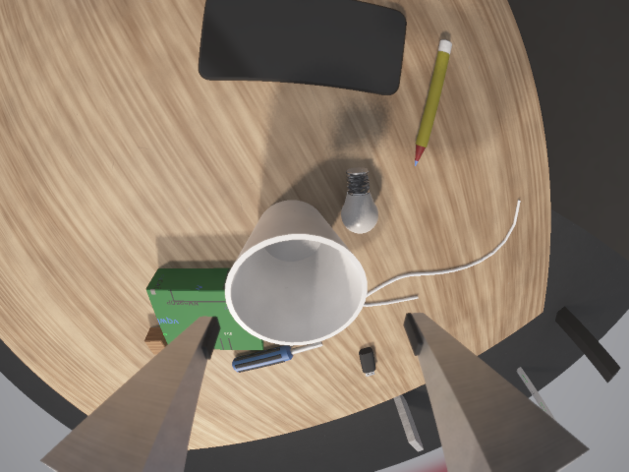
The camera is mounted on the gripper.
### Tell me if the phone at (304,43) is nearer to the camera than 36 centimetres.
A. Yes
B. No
A. Yes

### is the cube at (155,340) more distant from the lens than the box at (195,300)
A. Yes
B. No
A. Yes

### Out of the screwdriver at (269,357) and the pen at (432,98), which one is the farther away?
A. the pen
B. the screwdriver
B. the screwdriver

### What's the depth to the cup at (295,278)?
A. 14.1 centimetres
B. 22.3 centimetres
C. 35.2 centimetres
B. 22.3 centimetres

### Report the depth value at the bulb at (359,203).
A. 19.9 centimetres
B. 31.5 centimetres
A. 19.9 centimetres

